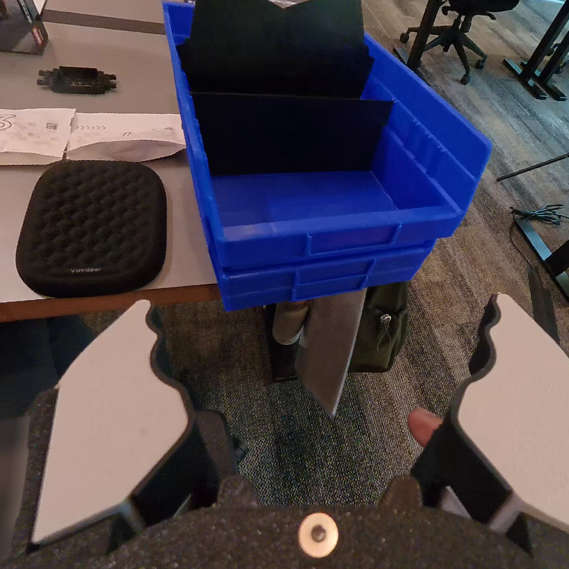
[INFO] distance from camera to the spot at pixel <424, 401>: 991 mm
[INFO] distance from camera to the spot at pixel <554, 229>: 1549 mm
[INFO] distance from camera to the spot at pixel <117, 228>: 366 mm
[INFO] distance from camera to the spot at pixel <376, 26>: 2789 mm
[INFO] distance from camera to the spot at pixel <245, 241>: 227 mm
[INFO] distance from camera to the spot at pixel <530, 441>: 59 mm
